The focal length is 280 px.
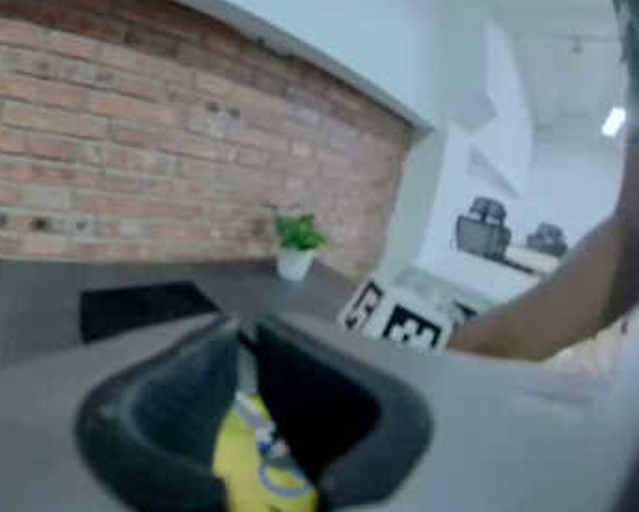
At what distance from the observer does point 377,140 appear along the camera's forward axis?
3.853 ft

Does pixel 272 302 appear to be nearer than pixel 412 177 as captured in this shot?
Yes

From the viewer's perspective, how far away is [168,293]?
440mm

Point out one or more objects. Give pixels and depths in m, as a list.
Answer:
- small potted plant (293,239): 0.806 m
- brick wall (71,110): 0.373 m

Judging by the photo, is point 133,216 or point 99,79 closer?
point 99,79

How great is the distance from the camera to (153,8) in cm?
38.7

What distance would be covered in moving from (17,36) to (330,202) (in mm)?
1071

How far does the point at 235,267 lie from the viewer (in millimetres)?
794

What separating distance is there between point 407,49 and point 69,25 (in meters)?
1.123

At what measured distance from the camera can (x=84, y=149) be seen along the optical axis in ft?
1.403

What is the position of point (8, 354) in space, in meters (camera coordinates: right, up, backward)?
(-0.402, -0.175, -0.247)

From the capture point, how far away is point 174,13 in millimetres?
425

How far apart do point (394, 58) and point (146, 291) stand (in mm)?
1060

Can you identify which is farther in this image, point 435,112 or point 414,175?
point 414,175

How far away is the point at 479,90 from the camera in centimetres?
113.7

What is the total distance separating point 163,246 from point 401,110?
106.5cm

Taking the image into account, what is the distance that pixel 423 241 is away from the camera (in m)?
1.427

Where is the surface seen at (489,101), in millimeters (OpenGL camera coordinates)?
(873, 685, -1208)
